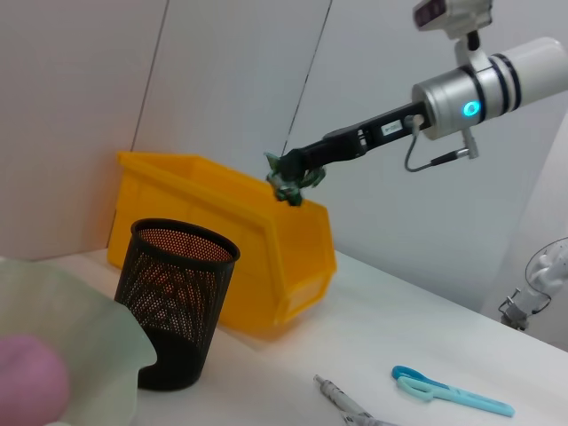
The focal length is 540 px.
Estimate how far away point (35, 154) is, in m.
0.471
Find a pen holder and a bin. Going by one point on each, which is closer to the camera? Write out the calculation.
Pen holder: pixel (176, 301), depth ≈ 37.8 cm
Bin: pixel (266, 266), depth ≈ 47.7 cm
Compare the depths: 37.8 < 47.7
Closer: pen holder
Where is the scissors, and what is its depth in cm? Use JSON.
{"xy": [449, 391], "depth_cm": 51.6}
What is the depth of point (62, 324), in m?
0.377
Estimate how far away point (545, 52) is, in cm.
47.3
